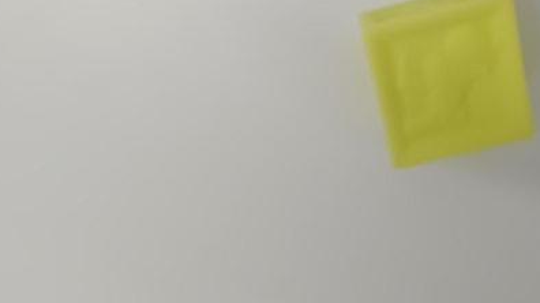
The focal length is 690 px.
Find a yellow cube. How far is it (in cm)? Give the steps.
Location: (446, 60)
Edges: (378, 90), (521, 57)
Apparent size = √((521 - 378)² + (90 - 57)²) = 147 px
Physical size ≈ 5.2 cm
Depth = focal length · physical size / apparent size = 690 · 5.2 / 147 = 24.4 cm
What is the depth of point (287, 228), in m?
0.319
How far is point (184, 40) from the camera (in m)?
0.296
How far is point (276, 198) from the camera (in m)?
0.315
